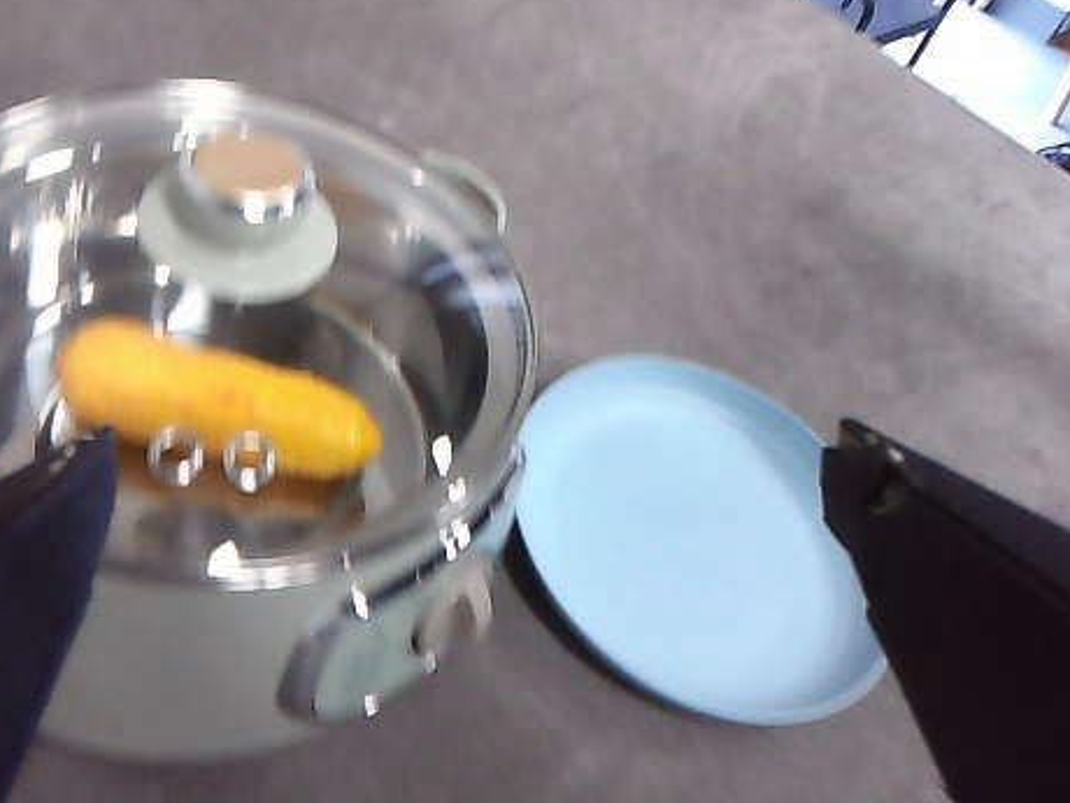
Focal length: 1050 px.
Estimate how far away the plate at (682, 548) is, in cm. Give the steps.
Physical size ≈ 19.8 cm
Edges: (631, 356), (739, 719)
Apparent size = √((739 − 631)² + (719 − 356)²) = 379 px
Depth = focal length × physical size / apparent size = 1050 × 19.8 / 379 = 54.9 cm
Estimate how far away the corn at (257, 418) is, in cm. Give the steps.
Physical size ≈ 13.1 cm
Edges: (60, 359), (376, 455)
Apparent size = √((376 − 60)² + (455 − 359)²) = 330 px
Depth = focal length × physical size / apparent size = 1050 × 13.1 / 330 = 41.7 cm
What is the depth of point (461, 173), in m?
0.51
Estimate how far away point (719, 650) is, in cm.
48.9
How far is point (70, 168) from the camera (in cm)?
43.7
